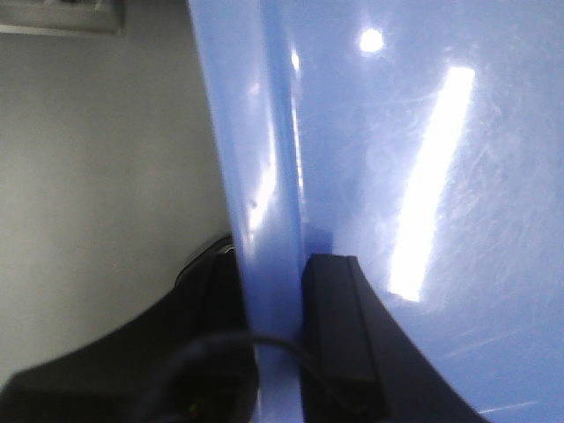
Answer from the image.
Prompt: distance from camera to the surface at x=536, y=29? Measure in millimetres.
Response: I'd say 125 millimetres.

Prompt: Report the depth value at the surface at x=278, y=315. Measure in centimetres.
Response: It's 9.5 centimetres away.

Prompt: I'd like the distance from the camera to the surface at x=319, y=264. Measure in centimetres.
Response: About 10.6 centimetres.

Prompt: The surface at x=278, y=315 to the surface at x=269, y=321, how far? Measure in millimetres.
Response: That's roughly 3 millimetres.

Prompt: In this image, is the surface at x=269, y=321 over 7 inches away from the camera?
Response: no

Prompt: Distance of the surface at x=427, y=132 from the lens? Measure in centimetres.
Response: I'd say 12.9 centimetres.

